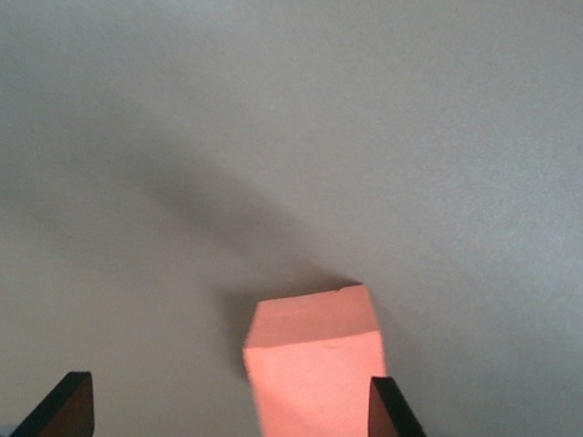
**Relative to where the hand is now, is the orange block left or right? Reply in plain English.**
Right!

**How far off is the orange block from whoever took this picture? Reply in plain English.**
Looks like 22.0 cm.

